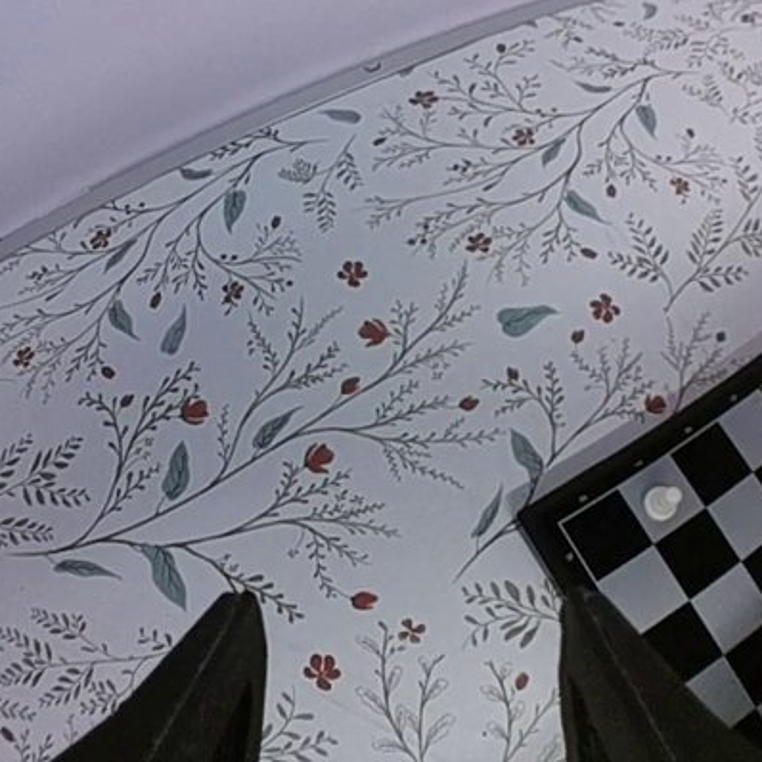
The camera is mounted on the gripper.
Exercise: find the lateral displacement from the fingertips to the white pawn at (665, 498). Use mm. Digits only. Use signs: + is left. -116
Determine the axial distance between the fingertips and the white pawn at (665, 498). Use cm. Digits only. 14.5
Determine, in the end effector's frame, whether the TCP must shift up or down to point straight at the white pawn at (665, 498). down
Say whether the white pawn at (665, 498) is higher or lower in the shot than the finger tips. higher
